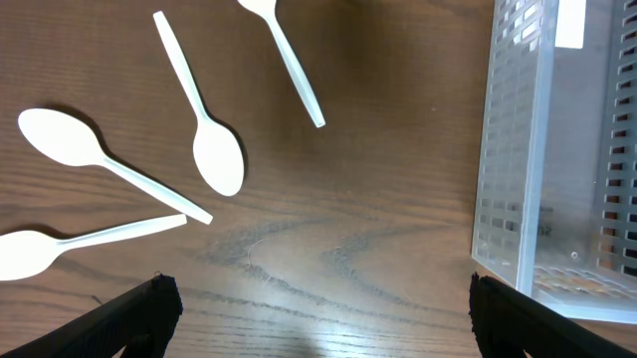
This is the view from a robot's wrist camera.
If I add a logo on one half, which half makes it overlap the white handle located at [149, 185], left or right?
Left.
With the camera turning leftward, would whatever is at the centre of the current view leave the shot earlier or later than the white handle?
Earlier.
